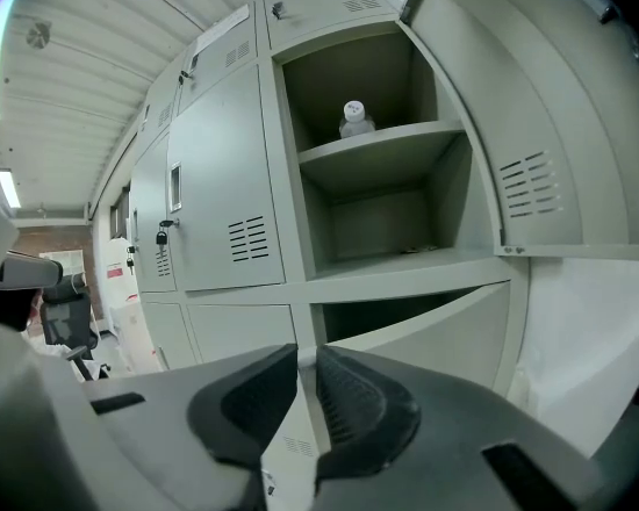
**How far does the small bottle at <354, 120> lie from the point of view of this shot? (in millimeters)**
About 229 mm from the camera.

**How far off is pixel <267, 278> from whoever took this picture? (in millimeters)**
That's 245 mm.

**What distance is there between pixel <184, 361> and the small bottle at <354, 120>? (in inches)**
I get 26.3 in.

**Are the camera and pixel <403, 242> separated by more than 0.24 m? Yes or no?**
Yes.

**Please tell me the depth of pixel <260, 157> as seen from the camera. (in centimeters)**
That's 23.5 cm.

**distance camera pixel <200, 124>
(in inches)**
Close to 10.6 in.

